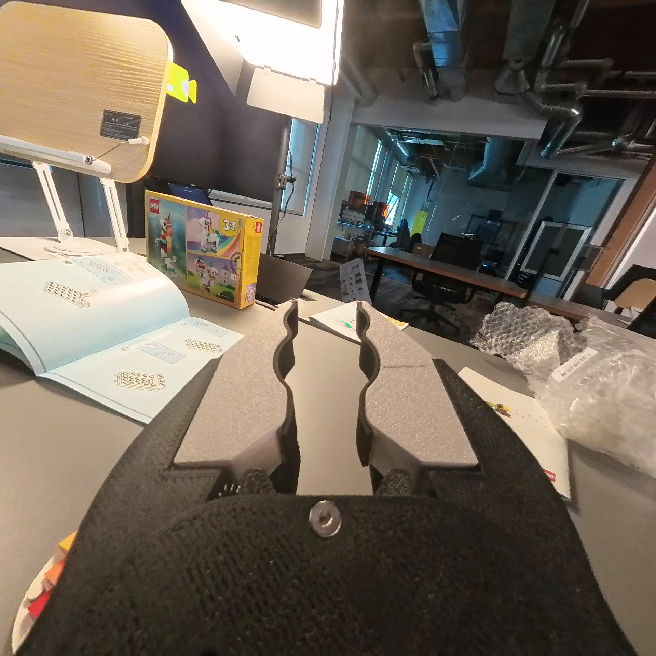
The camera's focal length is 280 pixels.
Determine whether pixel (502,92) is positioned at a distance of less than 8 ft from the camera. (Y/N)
N.
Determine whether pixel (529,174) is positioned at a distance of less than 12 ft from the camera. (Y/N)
N.
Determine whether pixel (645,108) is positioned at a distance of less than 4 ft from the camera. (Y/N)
N.
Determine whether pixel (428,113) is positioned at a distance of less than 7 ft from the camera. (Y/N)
N.
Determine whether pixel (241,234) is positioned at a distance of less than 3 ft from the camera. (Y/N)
Y.
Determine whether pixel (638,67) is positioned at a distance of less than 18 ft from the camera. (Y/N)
Y.
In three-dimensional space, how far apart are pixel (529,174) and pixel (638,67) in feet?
Looks like 6.3 ft.
